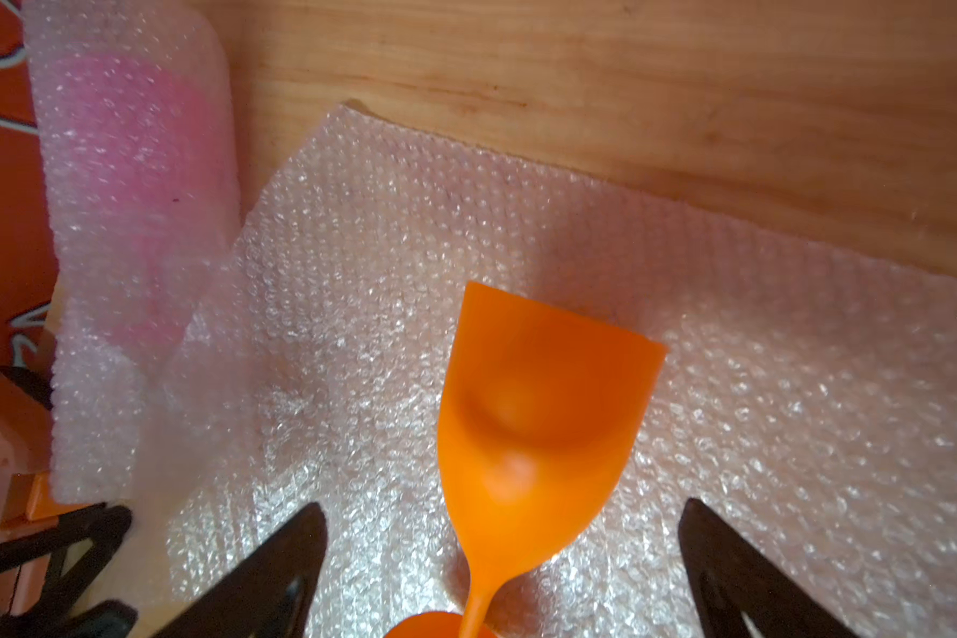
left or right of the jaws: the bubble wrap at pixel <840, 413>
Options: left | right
right
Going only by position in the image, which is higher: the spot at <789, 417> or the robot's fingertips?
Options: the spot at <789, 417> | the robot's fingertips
the spot at <789, 417>
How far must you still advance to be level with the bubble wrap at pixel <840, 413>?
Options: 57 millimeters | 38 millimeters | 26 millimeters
57 millimeters
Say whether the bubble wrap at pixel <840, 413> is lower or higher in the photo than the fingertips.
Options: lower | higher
higher
